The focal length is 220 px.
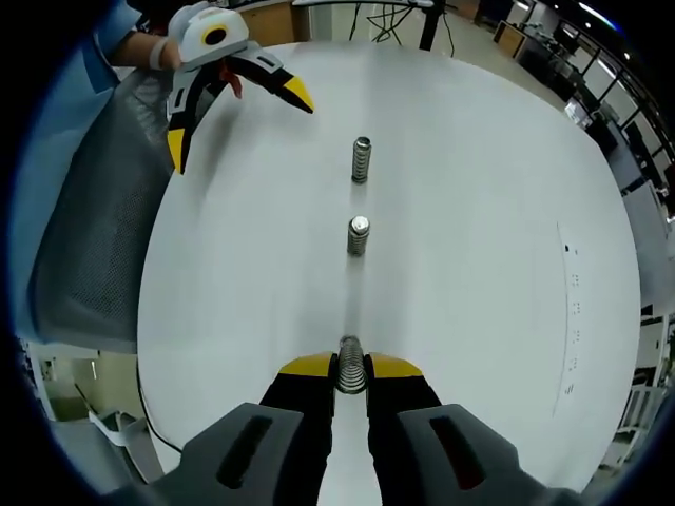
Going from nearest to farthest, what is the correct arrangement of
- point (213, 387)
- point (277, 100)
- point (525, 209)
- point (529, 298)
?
1. point (213, 387)
2. point (529, 298)
3. point (525, 209)
4. point (277, 100)

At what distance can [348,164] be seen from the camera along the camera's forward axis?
229 millimetres

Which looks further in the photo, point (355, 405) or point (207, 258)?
point (207, 258)

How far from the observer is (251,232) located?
20.8cm

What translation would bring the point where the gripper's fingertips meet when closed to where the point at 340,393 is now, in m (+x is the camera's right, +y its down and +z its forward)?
(-0.010, 0.059, 0.047)

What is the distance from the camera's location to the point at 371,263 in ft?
0.661

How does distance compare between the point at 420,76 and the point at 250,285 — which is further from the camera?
the point at 420,76

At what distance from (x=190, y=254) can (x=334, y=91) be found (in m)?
0.297

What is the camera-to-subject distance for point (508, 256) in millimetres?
205

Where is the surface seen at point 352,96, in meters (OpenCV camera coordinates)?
(0.009, -0.235, 0.264)

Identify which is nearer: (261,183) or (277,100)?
(261,183)

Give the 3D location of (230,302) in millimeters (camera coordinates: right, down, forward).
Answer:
(-111, 42, 190)

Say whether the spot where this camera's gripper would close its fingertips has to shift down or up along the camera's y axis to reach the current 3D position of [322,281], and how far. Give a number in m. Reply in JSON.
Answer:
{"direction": "up", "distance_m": 0.040}

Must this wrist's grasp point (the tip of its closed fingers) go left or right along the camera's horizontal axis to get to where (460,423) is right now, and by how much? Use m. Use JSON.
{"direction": "right", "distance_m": 0.030}

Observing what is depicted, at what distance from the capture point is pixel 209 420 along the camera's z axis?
15.6 cm

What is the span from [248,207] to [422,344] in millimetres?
218

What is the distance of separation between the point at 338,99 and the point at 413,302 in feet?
0.932

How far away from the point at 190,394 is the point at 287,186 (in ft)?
0.833

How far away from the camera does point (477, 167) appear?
23.5 cm

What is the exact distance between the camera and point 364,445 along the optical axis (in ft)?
0.513

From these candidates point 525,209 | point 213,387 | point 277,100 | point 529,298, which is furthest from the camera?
point 277,100

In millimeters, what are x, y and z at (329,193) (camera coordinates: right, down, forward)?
(-17, -65, 219)

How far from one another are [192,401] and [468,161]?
1.418 ft

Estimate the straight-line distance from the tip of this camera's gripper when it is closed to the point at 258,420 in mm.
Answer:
81

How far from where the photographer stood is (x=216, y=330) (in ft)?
0.599

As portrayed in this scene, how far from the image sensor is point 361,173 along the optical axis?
0.204m

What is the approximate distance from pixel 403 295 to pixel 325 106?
0.262 m
